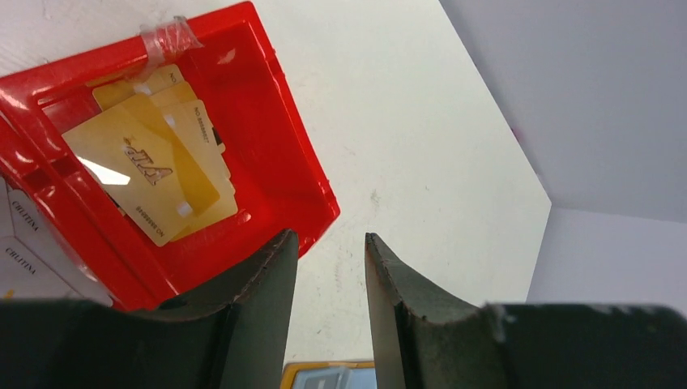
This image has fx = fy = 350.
Input: The white card located at (32, 232) — how far ahead of the fingertips along the approach axis? I need it in cm. No need to be exact. Don't use digits.
Output: two centimetres
Input: What lateral correction lines the TCP up with the gold credit card located at (132, 153)? I need it in cm. No need to be exact. Don't use digits.
Output: twelve centimetres to the left
Input: Is the red tray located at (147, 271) left or right of the robot hand?
Output: left
Input: how far sideways is the white card located at (32, 232) from the tool tip
I need it in cm. No need to be exact. Don't use digits.
Output: sixteen centimetres to the left
Input: If the gripper moves 4.3 centimetres in the direction it points, is it still short of the gold credit card located at (132, 153), or not? (Y/N)
Output: Y
